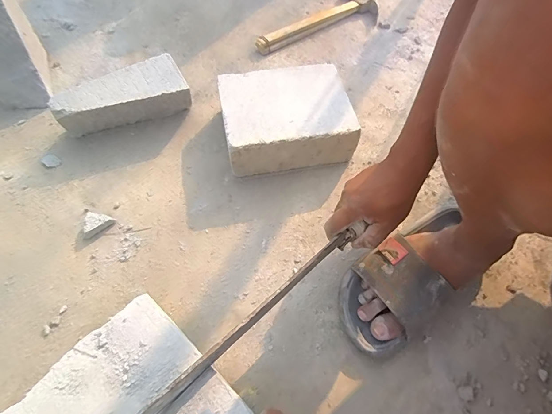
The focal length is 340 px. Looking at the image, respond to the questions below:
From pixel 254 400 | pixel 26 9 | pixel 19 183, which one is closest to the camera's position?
pixel 254 400

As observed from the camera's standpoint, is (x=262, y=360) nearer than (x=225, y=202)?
Yes

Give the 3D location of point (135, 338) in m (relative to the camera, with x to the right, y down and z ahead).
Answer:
(-0.143, 0.134, 0.356)

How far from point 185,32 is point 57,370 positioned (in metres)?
0.68

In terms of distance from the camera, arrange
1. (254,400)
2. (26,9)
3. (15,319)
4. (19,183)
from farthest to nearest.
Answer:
(26,9) → (19,183) → (15,319) → (254,400)

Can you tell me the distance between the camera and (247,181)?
552 mm

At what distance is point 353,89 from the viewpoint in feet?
2.19

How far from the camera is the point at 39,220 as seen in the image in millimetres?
513

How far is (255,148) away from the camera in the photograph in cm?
49.3

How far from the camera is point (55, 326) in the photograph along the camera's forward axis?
0.43 m

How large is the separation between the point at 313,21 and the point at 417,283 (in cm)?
60.3

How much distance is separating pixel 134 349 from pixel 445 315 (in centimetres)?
38.3

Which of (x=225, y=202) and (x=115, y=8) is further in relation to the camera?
(x=115, y=8)

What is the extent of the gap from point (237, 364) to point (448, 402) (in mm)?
251

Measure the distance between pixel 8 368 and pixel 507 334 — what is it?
0.62 meters

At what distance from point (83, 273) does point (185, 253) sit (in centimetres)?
13.5

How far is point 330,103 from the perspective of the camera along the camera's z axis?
21.00 inches

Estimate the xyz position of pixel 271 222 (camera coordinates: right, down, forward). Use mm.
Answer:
(-7, 23, 514)

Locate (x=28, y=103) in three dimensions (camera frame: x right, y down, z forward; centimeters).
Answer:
(-44.3, -18.6, 61.8)

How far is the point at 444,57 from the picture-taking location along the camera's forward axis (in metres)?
0.37

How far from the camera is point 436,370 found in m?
0.43

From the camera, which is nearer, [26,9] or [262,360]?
[262,360]

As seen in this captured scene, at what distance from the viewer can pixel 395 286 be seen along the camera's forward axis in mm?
417
